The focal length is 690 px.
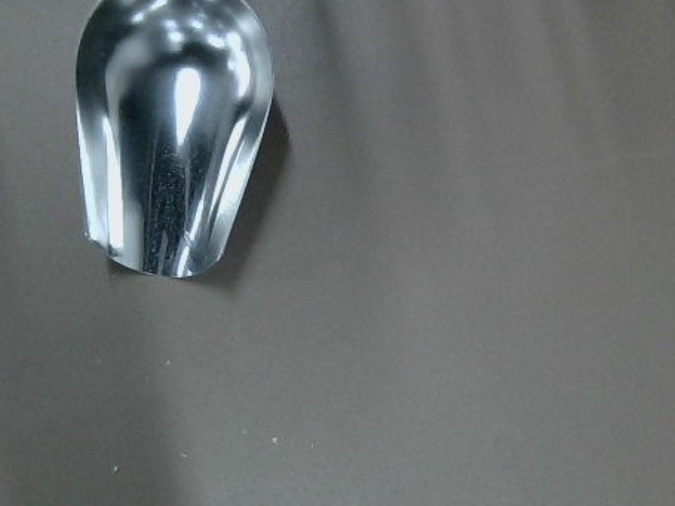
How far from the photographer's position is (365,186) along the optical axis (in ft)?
1.211

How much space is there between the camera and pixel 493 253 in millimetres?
371

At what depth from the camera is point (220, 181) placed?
33.9cm

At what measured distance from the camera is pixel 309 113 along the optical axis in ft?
1.217

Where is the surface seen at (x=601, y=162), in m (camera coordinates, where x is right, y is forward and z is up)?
(0.142, 0.380, 0.049)

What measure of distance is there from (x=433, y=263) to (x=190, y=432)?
15.6 cm

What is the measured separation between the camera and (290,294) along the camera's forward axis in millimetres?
362

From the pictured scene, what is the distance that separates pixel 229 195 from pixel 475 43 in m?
0.159

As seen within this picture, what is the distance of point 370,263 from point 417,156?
0.063 metres

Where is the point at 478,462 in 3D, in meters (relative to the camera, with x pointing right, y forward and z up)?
(0.074, 0.360, -0.110)

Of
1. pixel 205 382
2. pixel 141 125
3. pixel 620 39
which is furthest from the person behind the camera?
pixel 620 39

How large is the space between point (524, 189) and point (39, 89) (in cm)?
26.6

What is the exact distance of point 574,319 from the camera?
14.61 inches

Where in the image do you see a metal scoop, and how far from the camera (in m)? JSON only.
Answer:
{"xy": [174, 138], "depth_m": 0.335}

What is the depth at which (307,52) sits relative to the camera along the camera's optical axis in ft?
1.226

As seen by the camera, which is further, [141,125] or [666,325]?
[666,325]

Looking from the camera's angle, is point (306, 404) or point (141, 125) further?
point (306, 404)

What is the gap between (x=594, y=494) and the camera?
1.193ft
